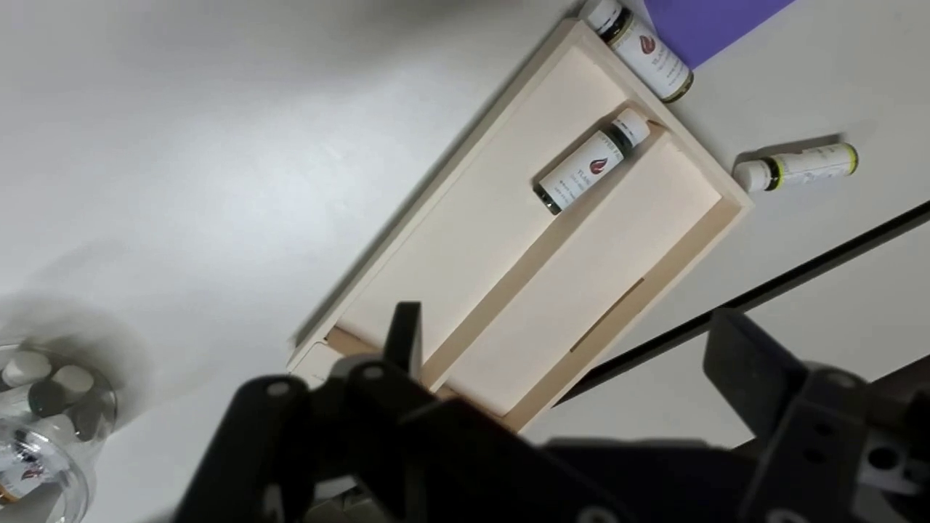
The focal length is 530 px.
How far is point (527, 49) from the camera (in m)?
0.317
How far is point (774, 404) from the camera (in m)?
0.127
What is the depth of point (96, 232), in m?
0.322
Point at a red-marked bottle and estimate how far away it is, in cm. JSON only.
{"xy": [646, 54], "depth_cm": 30.8}
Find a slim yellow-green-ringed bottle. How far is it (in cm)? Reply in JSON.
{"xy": [806, 166], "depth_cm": 36.1}
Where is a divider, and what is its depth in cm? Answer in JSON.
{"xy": [500, 298], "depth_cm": 38.2}
